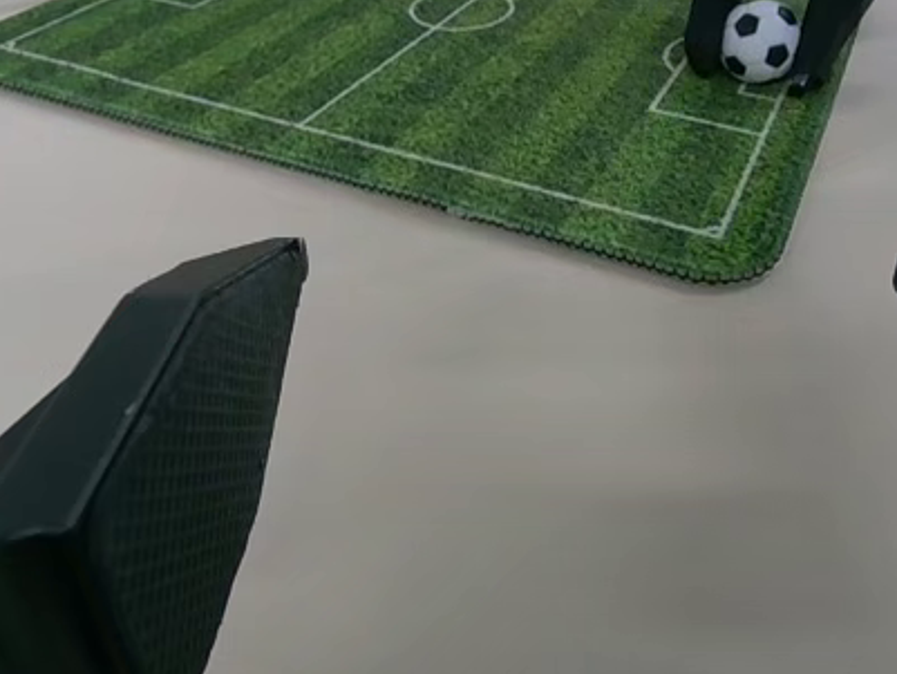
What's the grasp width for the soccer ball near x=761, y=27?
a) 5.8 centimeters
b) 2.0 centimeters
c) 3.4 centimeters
b
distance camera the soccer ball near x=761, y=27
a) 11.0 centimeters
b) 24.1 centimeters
b
